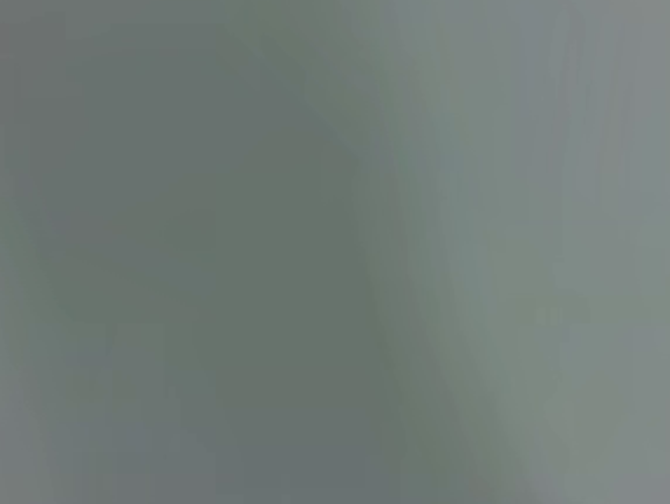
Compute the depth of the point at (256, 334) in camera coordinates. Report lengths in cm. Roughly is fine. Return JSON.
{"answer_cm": 26}
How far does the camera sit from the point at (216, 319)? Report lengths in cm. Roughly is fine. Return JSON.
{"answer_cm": 26}
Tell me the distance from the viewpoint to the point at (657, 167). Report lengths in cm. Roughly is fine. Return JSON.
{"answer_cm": 35}
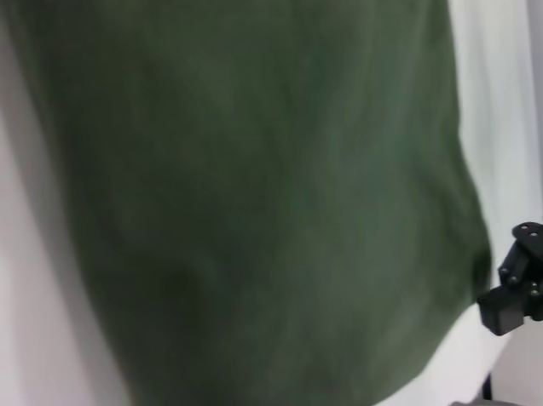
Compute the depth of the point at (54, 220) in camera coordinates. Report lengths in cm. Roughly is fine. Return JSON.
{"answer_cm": 14}
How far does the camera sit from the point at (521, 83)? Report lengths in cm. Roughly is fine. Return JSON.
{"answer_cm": 62}
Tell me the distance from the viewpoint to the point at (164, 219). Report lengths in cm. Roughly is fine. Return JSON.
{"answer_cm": 14}
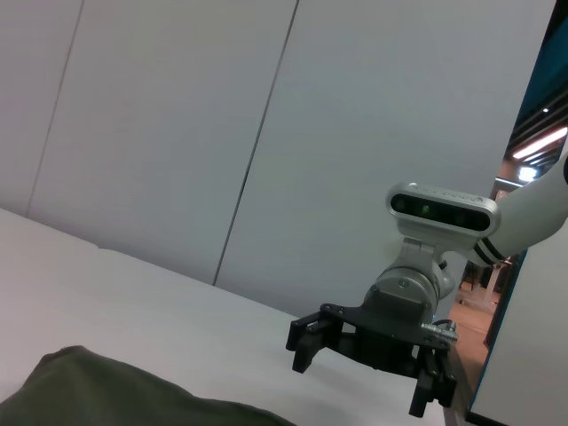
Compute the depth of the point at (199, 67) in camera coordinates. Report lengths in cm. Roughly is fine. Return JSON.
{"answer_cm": 93}
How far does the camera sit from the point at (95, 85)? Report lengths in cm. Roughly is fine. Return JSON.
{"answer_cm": 97}
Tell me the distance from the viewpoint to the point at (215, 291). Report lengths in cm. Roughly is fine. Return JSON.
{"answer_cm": 87}
